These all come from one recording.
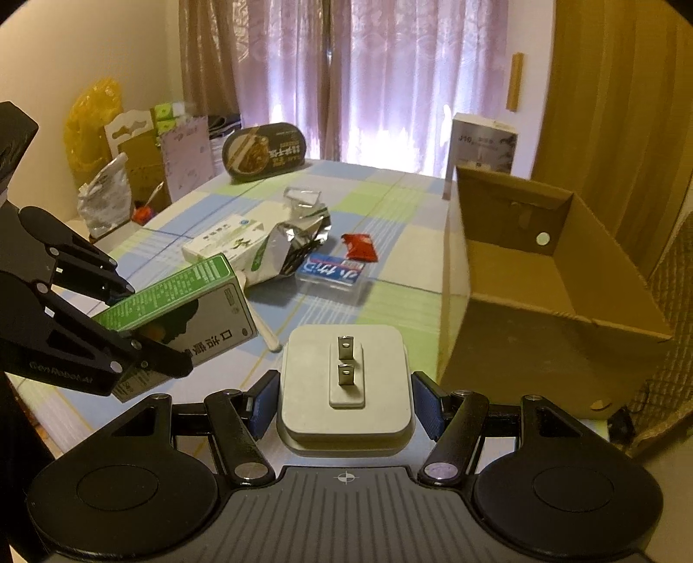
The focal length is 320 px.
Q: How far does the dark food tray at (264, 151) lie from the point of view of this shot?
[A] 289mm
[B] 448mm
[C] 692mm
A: [C]
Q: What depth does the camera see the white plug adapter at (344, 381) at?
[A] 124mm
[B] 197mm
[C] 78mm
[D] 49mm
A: [A]
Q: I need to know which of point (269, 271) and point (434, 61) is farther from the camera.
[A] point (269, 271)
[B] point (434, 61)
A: [B]
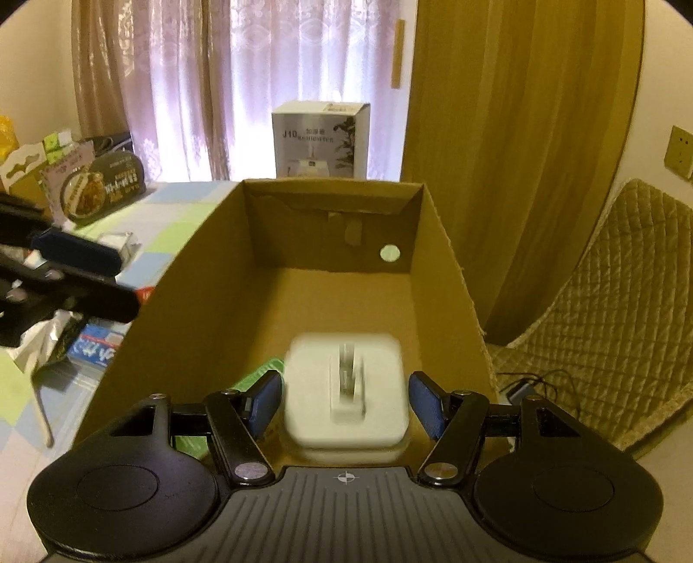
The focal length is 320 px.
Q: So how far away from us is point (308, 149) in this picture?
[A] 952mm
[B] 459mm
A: [B]
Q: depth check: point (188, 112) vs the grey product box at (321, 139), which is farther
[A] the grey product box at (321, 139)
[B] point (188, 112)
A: [B]
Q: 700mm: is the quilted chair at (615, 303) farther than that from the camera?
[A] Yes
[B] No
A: [B]
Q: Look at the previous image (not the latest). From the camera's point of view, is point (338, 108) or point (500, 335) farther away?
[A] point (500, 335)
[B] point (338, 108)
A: [B]
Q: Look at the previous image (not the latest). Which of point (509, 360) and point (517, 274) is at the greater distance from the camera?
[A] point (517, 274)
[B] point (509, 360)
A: [A]
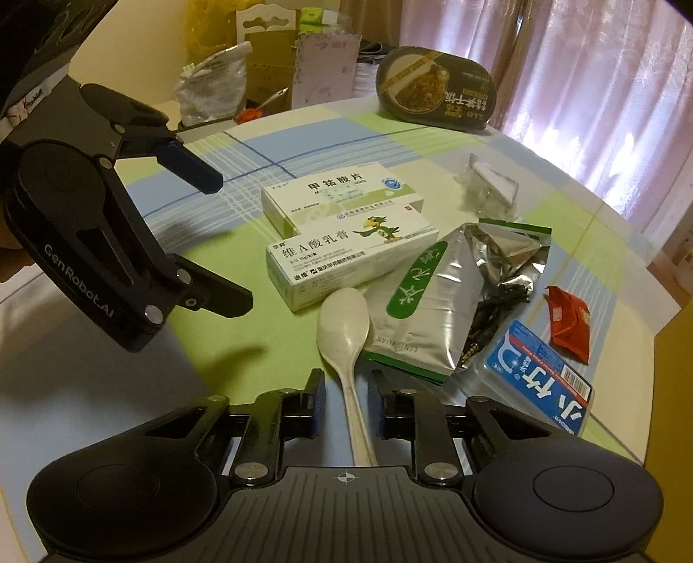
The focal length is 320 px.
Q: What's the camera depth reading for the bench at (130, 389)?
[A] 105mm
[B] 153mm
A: [B]
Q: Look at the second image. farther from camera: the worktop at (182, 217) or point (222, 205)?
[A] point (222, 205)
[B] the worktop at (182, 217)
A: [B]
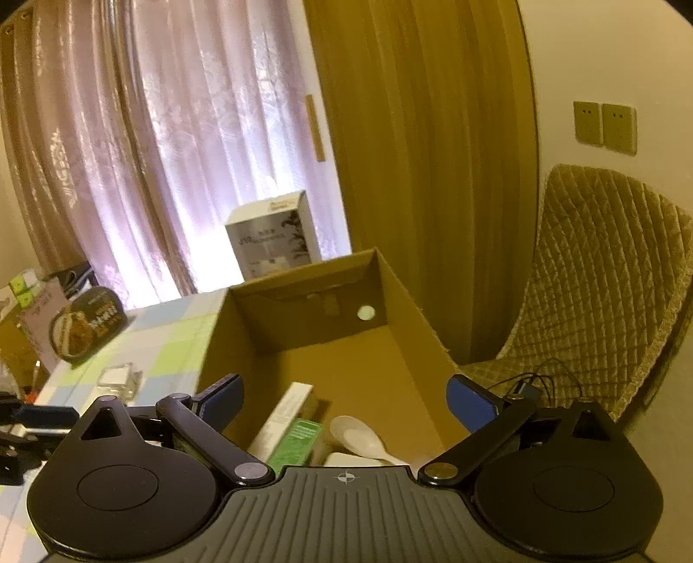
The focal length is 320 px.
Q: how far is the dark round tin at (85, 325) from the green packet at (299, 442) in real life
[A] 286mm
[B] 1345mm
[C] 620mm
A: [C]
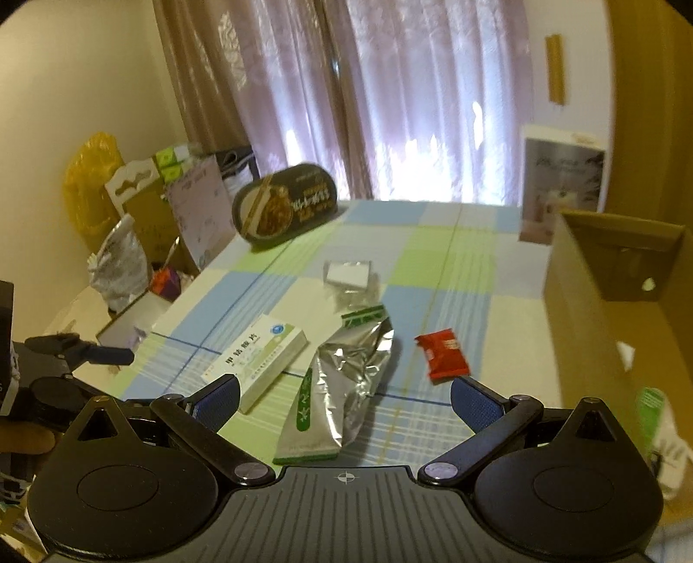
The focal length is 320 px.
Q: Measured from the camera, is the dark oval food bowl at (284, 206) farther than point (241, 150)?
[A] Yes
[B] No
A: [B]
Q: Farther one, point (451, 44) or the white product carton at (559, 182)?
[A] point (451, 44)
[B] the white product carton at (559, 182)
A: [A]
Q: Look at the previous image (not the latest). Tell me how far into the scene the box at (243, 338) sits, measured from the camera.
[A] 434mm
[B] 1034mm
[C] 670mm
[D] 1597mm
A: [A]
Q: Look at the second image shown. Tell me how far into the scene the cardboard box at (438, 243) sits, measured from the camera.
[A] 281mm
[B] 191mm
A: [A]
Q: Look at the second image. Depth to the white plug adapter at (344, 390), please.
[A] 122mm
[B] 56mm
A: [A]
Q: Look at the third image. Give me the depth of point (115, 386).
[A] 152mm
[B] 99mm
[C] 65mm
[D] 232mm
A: [A]
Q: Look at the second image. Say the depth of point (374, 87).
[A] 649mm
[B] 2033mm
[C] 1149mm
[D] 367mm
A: [C]
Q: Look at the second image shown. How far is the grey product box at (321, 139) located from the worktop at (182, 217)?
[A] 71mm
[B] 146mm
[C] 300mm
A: [C]
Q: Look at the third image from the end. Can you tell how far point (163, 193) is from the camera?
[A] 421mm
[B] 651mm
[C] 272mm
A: [C]
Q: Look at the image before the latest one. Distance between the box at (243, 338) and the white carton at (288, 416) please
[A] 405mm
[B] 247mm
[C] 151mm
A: [C]
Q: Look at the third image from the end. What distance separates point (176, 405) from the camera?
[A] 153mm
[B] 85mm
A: [A]
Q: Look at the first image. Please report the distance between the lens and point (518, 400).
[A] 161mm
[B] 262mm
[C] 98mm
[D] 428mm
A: [B]
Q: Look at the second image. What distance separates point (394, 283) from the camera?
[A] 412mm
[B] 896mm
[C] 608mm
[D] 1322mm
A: [A]
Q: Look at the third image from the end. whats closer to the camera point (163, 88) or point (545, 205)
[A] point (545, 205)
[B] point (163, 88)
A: [A]
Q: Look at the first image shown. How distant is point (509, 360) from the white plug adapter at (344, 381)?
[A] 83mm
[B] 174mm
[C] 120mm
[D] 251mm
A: [B]
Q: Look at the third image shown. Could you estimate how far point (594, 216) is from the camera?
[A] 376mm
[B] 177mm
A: [A]
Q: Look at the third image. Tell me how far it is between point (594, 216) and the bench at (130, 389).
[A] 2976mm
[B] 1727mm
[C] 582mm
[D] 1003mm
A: [C]
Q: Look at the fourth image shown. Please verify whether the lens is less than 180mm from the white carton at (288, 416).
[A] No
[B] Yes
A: [A]
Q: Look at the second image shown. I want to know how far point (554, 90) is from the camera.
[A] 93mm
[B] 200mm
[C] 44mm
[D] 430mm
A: [D]
